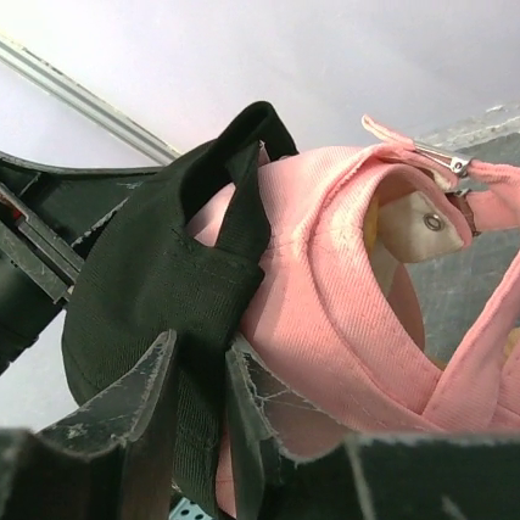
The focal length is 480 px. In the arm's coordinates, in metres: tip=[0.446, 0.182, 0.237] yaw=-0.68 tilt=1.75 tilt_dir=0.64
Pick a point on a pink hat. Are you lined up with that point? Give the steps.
Pink hat: pixel (334, 317)
Where the gripper would land if lowered straight down: (202, 347)
Error right in the picture ≈ 0.037 m
Error up in the picture ≈ -0.009 m (as if seen from straight overhead; perspective puts the point's pixel above the landing spot)
Picture right, in the arm's axes = (cos(yaw), sin(yaw)) = (cos(-0.68), sin(-0.68)) = (0.778, -0.629)
Picture up, in the arm's axes = (-sin(yaw), cos(yaw)) = (0.629, 0.778)
Move = error right * picture right + error up * picture up = 0.037 * (0.778, -0.629) + (-0.009) * (0.629, 0.778) = (0.023, -0.030) m
Target = tip + move = (0.446, 0.182) + (0.023, -0.030) = (0.469, 0.152) m
Distance to move = sqrt(0.023^2 + (-0.030)^2) = 0.038 m
Lined up (within 0.02 m)? 0.038 >= 0.02, so no
